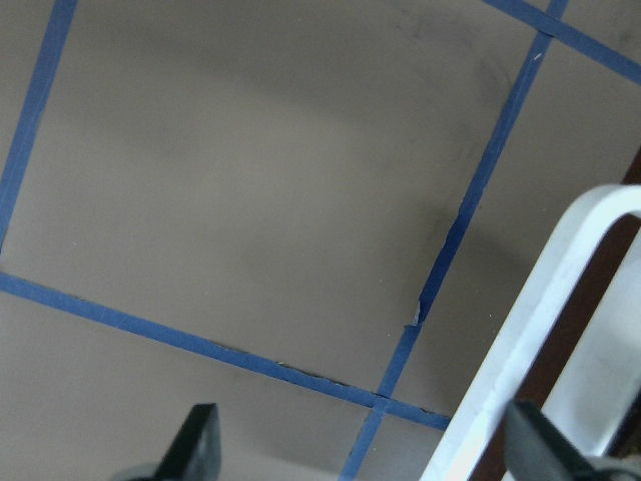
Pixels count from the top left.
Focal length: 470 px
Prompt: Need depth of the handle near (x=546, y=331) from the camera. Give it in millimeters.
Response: ~135 mm

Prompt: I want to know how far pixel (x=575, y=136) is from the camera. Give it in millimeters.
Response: ~278 mm

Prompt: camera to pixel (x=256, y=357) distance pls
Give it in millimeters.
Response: ~278 mm

